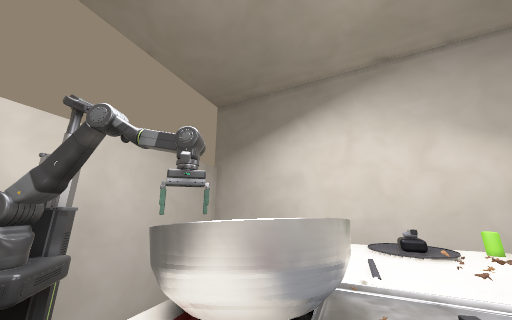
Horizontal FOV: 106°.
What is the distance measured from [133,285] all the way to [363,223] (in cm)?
211.8

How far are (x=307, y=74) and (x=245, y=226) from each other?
242.0 centimetres

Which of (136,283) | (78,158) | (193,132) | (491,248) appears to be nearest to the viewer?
(193,132)

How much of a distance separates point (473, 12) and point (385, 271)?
7.481ft

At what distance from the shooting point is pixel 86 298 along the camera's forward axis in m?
1.33

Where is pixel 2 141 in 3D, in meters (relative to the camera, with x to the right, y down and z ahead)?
(-1.400, -0.102, 1.079)

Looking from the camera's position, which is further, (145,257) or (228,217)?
(228,217)

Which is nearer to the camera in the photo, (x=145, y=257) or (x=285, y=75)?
(x=145, y=257)

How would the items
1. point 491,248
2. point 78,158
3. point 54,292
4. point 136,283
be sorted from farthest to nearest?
point 136,283, point 491,248, point 54,292, point 78,158

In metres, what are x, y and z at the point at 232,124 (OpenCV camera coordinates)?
(-0.348, -0.526, 2.893)

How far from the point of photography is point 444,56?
1.93m

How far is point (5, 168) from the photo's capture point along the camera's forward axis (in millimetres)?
1077

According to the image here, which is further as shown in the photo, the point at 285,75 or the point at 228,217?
the point at 228,217

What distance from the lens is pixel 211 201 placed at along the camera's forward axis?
2.63m

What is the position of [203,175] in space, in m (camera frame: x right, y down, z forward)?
(-0.162, 0.048, 0.604)

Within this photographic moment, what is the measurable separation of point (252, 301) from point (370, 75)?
2.56 meters

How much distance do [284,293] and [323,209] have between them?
6.255 feet

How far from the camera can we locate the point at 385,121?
2022mm

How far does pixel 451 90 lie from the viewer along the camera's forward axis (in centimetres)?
184.0

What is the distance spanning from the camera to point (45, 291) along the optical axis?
771mm

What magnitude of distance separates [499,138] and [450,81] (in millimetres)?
639

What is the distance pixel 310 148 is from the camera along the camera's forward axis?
7.542 feet

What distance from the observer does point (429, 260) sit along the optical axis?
0.97 meters
